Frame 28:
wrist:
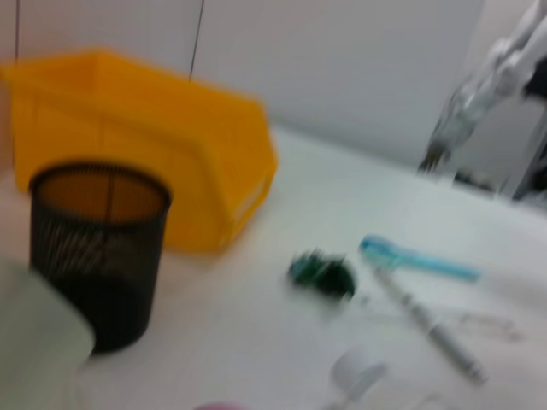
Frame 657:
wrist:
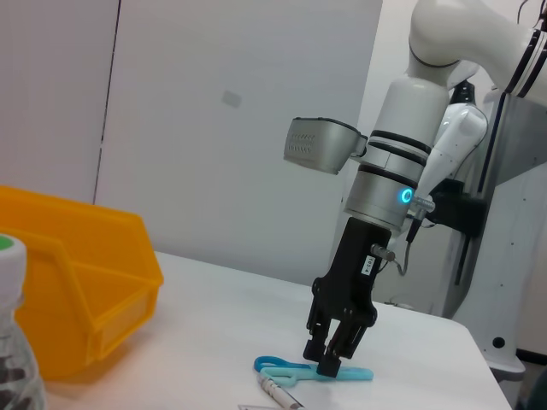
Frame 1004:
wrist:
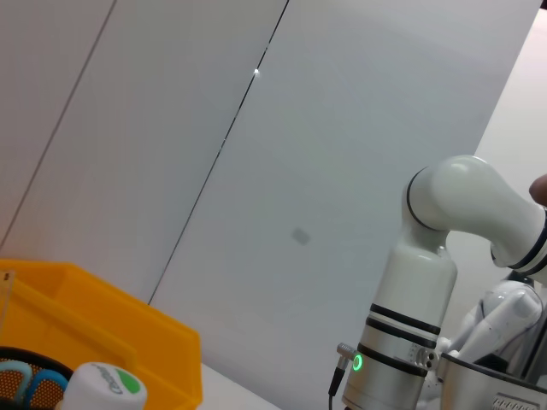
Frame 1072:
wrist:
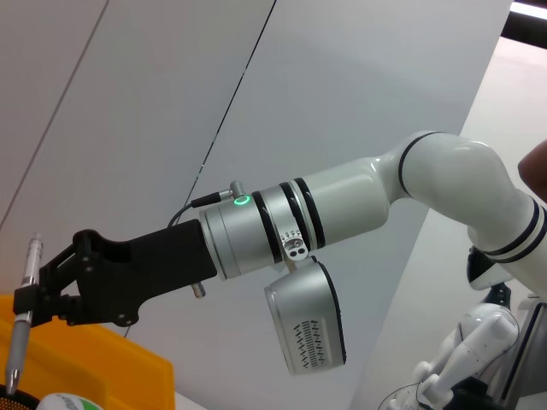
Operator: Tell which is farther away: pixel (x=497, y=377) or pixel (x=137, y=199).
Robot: pixel (x=497, y=377)
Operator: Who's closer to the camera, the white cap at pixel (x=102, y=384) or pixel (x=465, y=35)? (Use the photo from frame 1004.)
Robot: the white cap at pixel (x=102, y=384)
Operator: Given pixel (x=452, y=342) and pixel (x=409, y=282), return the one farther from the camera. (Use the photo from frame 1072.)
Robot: pixel (x=409, y=282)
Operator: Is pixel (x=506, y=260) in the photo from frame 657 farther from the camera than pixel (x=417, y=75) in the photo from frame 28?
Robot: yes
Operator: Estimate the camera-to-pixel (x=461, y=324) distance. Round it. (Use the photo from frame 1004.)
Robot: 205 cm
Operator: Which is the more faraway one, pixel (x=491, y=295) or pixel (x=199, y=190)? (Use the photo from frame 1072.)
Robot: pixel (x=491, y=295)
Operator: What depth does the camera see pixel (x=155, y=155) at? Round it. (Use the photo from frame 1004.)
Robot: 75 cm
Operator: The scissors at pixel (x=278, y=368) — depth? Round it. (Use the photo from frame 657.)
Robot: 49 cm
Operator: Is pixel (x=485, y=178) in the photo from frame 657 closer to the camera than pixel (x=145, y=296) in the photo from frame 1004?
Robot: no
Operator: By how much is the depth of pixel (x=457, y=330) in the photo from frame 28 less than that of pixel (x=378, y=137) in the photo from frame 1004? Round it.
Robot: 43 cm
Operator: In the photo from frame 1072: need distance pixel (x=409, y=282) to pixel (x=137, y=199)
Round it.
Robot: 194 cm
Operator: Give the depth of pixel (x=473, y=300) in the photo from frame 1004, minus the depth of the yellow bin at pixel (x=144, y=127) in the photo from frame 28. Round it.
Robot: 199 cm
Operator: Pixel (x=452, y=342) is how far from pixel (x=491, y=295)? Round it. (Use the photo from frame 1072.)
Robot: 24 cm
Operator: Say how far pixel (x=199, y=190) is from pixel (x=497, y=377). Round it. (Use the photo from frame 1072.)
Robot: 153 cm
